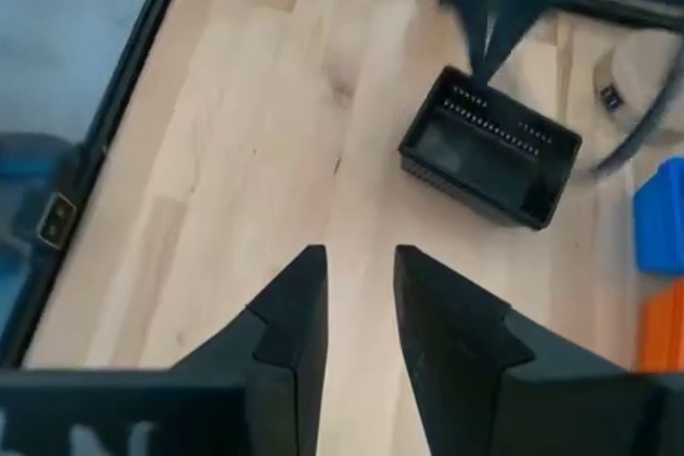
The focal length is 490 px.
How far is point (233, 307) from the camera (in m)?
0.462
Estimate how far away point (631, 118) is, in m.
0.555
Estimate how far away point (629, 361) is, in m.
0.478
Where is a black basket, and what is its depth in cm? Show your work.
Pixel: (485, 149)
Edge pixels: (465, 201), (518, 103)
Apparent span = √((518 − 465)² + (201 − 103)²) = 111 px
True span ≈ 11.6 cm
Distance = focal length × true span ÷ apparent span = 490 × 11.6 ÷ 111 = 51.2 cm
